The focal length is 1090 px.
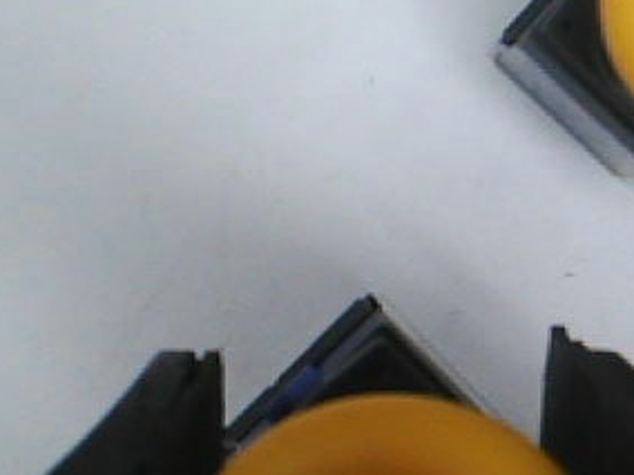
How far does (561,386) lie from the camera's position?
0.411ft

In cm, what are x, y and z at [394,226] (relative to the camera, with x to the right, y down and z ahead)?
(1.4, -0.2, 20.3)

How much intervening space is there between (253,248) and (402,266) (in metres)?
0.028

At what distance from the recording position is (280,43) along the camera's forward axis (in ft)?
0.660

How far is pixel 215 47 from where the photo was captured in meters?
0.201

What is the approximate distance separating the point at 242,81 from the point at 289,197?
0.023 metres

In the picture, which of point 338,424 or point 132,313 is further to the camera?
point 132,313

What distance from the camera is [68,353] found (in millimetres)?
204

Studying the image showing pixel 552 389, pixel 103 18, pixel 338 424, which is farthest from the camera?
pixel 103 18

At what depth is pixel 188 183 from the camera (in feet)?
0.665

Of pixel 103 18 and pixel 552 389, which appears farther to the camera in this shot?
pixel 103 18

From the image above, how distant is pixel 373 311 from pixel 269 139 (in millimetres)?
65

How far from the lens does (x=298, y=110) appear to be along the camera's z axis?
0.662ft

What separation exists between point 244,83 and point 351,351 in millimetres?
83

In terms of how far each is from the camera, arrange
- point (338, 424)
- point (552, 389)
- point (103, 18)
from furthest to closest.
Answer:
point (103, 18) → point (552, 389) → point (338, 424)

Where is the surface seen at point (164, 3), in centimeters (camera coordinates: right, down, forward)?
(-2.8, -4.3, 20.1)

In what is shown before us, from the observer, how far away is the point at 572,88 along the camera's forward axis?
172mm

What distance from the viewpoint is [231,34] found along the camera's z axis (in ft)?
0.660

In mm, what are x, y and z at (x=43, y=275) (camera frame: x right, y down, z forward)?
(-50, 7, 204)

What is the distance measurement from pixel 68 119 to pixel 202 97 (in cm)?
2.5

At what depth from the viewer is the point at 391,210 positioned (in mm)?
203

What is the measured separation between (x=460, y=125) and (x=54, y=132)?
0.075 meters

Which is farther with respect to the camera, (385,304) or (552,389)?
(385,304)
